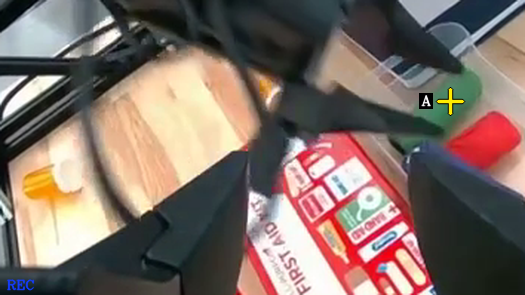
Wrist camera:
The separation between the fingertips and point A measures 39.7cm.
